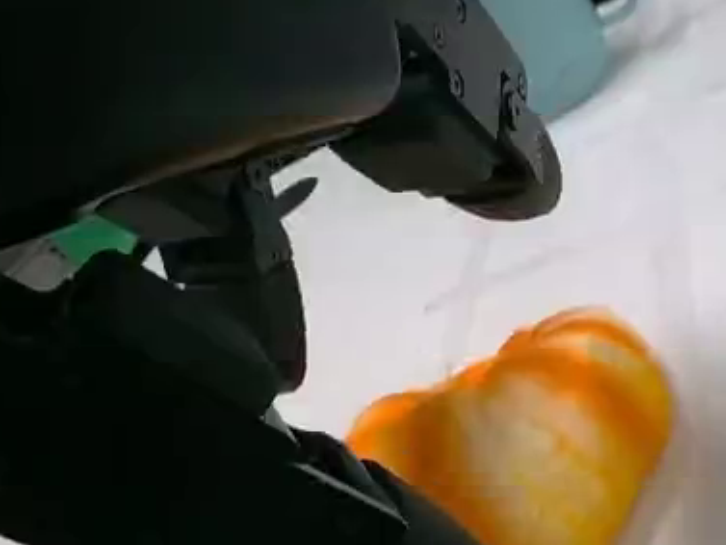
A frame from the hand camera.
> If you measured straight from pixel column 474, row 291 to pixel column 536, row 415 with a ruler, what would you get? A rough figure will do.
~16 cm
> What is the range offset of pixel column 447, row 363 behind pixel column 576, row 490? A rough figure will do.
~13 cm
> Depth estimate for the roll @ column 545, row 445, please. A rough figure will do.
~18 cm
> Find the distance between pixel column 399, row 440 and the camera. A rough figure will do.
~19 cm
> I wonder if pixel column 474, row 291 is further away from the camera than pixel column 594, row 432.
Yes
